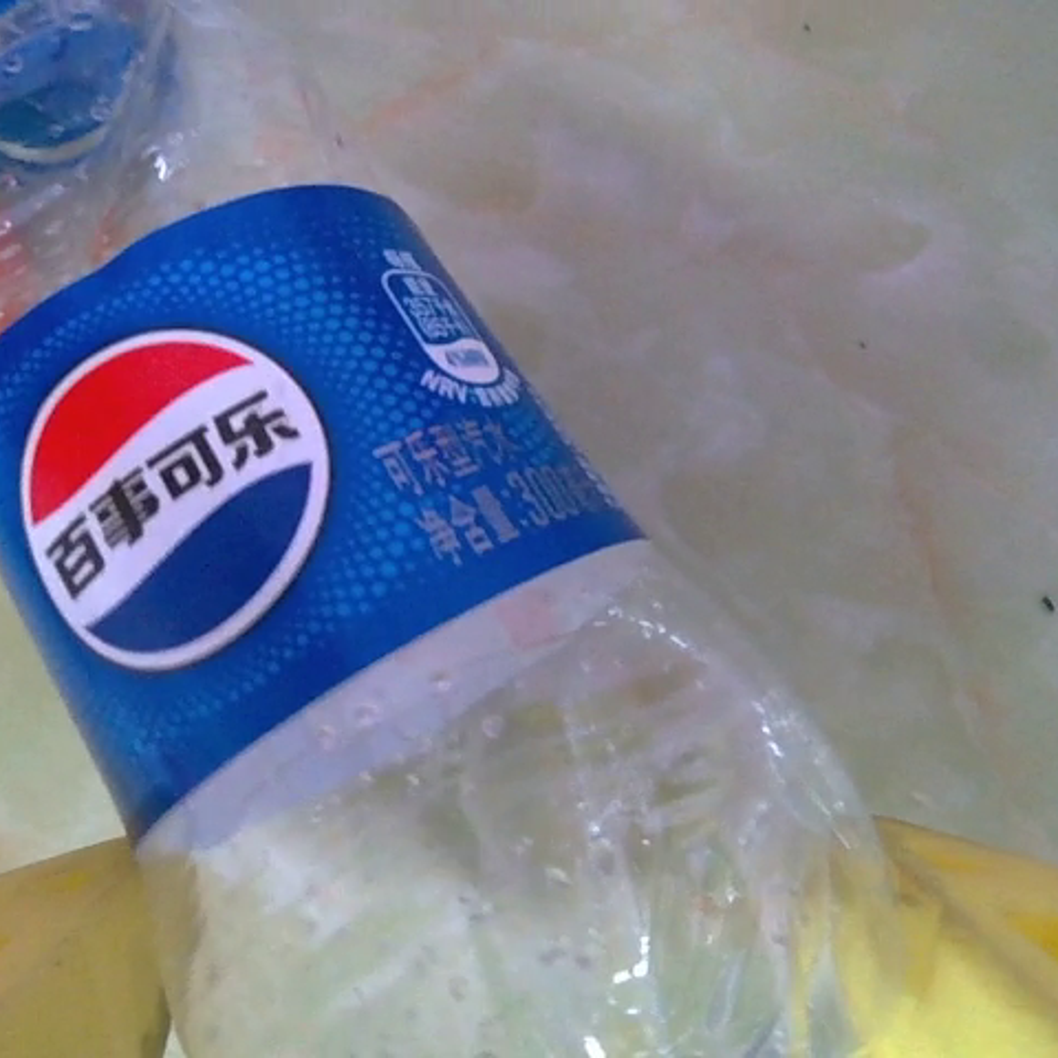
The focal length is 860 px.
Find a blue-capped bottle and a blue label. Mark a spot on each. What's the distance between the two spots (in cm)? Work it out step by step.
Blue-capped bottle: at (466, 787), depth ≈ 6.5 cm
Blue label: at (254, 457), depth ≈ 7.2 cm
Offset across the image ≈ 3.1 cm
Depth offset = 7.2 - 6.5 = 0.7 cm
Straight-line distance = sqrt(offset across the image^2 + depth offset^2) = sqrt(3.1^2 + 0.7^2) = 3.2 cm
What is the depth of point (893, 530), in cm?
11.8
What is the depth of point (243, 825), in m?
0.066
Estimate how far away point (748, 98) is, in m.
0.125
